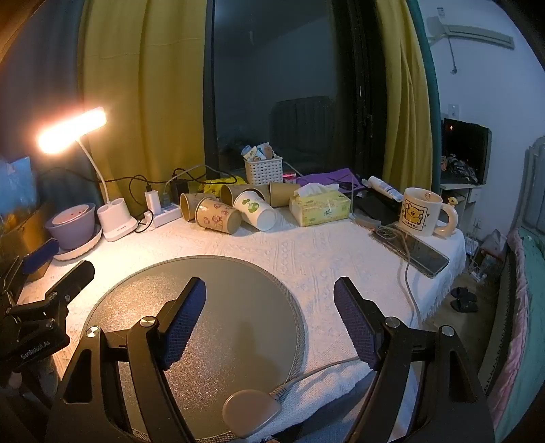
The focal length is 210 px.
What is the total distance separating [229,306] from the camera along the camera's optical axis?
0.264 meters

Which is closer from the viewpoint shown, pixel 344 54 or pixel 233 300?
pixel 233 300

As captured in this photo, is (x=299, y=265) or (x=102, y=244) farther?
(x=102, y=244)

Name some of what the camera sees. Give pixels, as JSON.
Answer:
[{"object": "cable", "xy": [405, 290]}]

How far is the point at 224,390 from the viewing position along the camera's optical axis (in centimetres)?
15.5

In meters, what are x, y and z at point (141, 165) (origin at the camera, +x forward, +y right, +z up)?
(0.513, -0.372, 0.169)

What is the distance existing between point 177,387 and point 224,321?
0.348 feet

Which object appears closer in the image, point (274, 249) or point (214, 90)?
point (274, 249)

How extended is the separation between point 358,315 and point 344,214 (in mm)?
407

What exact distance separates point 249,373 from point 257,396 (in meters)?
0.034

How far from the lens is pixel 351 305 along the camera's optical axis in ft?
0.290

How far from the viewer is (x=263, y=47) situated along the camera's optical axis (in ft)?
2.132

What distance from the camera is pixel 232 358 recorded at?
19.2 cm

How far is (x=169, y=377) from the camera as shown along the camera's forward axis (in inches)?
6.36

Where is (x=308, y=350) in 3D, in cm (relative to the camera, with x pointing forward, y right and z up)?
(19.8, 4.2, -14.0)

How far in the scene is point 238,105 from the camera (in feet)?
2.215

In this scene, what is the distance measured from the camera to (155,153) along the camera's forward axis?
48.9 cm

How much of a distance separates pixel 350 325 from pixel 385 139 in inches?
43.80
